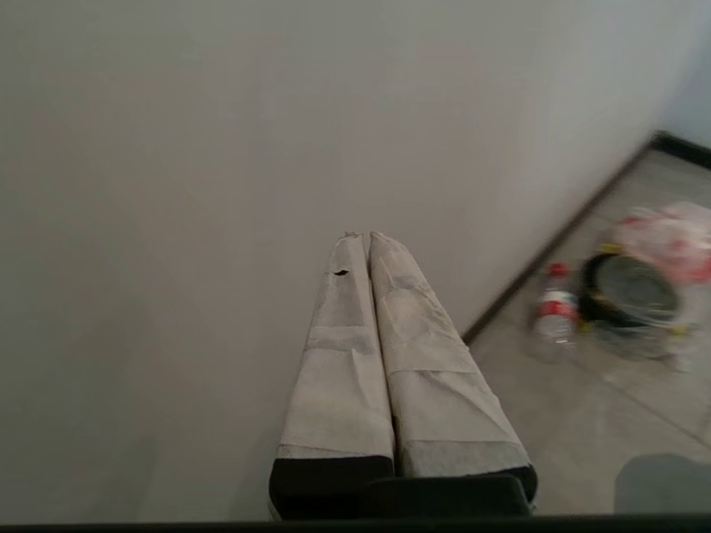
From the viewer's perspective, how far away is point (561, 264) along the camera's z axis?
103.9cm

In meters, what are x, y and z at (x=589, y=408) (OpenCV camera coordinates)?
(0.387, 0.237, 0.828)

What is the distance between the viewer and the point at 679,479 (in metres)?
0.751

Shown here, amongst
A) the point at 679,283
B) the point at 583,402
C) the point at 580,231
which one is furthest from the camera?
the point at 580,231

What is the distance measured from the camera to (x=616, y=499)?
0.727 meters

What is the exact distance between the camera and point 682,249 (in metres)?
0.980

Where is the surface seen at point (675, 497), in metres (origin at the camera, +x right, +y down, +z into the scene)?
(0.466, 0.338, 0.733)

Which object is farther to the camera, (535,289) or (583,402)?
(535,289)

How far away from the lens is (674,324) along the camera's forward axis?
36.07 inches

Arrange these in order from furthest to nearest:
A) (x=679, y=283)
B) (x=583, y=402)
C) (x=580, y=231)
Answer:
(x=580, y=231) → (x=679, y=283) → (x=583, y=402)

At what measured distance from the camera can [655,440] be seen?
792 millimetres

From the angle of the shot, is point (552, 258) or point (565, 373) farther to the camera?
point (552, 258)

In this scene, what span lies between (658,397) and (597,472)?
0.192 m

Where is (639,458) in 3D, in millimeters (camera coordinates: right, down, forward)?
(437, 298, 771)

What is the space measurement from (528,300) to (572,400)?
22.0 cm

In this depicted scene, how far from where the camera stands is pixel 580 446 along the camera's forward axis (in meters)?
0.780

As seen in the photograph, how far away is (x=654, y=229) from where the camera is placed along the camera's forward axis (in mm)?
1014

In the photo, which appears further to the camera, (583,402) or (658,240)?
(658,240)

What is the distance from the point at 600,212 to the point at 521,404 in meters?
0.578

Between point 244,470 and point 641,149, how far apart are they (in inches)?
50.82

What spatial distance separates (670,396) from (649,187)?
60.3cm

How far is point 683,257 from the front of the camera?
3.190 ft

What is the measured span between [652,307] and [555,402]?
0.259 m
